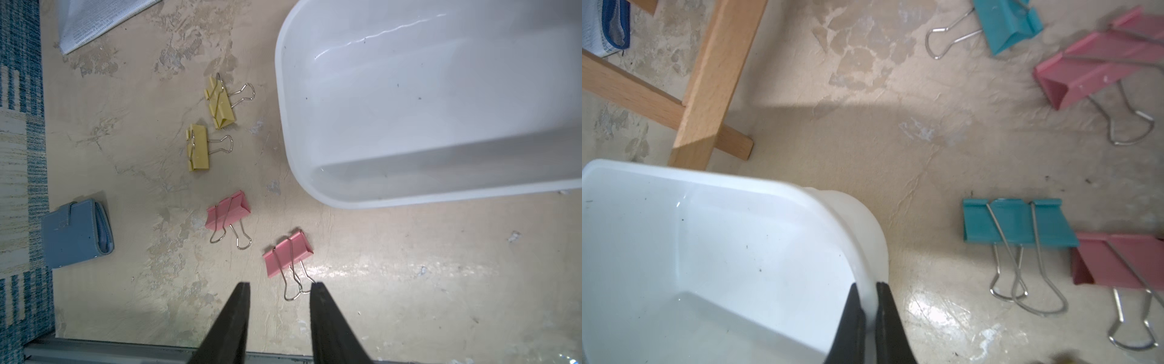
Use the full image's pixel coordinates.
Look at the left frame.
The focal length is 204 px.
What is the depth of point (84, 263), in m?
0.299
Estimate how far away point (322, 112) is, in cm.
21.6
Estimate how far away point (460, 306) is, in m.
0.191
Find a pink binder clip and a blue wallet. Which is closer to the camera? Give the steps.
Pink binder clip: at (288, 254), depth ≈ 21.5 cm
Blue wallet: at (77, 233), depth ≈ 27.7 cm
Comparison: 21.5 < 27.7
Closer to the camera: pink binder clip
